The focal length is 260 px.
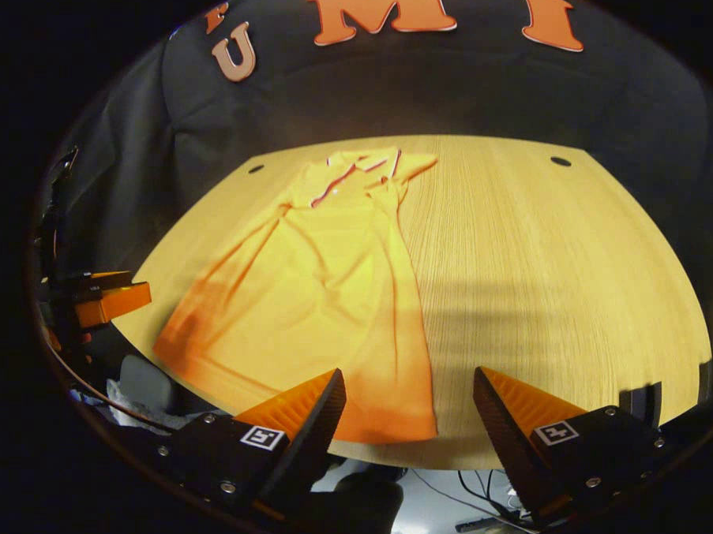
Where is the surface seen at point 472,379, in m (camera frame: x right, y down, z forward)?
(0.090, 0.104, 0.171)

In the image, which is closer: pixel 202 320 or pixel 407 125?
pixel 202 320

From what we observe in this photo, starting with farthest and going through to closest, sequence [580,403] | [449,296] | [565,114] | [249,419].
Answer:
[565,114] > [449,296] > [580,403] > [249,419]

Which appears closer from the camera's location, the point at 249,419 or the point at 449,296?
the point at 249,419

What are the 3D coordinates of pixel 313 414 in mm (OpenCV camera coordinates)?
(-23, 75, 97)

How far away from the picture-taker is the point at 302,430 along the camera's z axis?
83 millimetres

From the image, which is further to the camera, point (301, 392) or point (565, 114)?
point (565, 114)

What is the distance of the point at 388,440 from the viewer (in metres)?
0.152

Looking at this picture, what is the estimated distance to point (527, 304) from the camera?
202mm

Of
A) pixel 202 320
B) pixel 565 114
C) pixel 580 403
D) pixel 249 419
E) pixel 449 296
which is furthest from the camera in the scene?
pixel 565 114

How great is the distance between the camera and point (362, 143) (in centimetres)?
62.0

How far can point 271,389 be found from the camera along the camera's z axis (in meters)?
0.201

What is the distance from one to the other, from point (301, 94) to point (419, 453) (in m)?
0.859

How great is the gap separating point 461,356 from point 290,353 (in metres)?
0.156

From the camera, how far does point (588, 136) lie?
0.369 metres

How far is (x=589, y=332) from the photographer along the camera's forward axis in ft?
0.511

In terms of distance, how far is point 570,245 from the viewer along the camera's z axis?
23.1 centimetres

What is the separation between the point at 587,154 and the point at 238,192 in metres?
0.931

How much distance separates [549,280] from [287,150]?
0.850 meters

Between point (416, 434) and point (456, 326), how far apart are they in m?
0.113

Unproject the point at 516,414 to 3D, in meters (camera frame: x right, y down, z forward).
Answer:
(0.065, 0.074, 0.075)

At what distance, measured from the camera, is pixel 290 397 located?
0.368 ft

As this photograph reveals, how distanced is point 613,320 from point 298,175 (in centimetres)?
59.5
